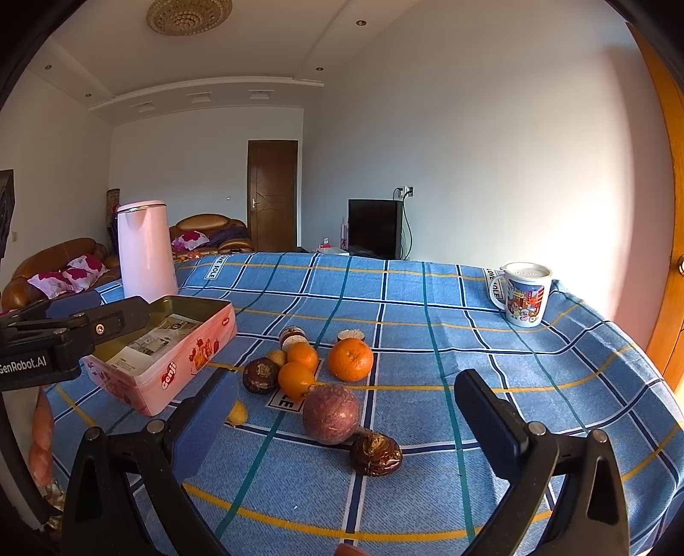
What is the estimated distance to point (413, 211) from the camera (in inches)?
69.54

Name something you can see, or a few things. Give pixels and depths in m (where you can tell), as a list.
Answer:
- purple round fruit (331, 413): 0.173 m
- open pink tin (171, 342)
- printed mug (525, 294): 0.366 m
- pink kettle (148, 250): 0.419 m

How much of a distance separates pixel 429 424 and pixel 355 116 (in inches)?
113.24

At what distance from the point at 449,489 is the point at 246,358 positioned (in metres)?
0.260

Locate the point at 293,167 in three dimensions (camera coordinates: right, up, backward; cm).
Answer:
(-90.6, 225.5, -420.2)

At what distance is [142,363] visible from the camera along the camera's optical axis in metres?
0.257

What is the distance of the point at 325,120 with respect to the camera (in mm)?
3033

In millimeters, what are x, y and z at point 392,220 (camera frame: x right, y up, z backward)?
(320, 503, -1708)

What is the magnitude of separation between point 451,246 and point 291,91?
3.569m

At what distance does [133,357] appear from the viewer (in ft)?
0.865

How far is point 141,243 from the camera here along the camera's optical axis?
404mm

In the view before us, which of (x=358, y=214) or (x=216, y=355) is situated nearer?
(x=216, y=355)

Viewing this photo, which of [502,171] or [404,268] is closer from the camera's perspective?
[404,268]

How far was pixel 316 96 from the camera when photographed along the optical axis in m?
3.175

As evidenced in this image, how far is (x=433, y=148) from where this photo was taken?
1.455m

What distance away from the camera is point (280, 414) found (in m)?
0.219

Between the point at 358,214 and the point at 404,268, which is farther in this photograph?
the point at 358,214

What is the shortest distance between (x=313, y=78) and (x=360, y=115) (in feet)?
4.890
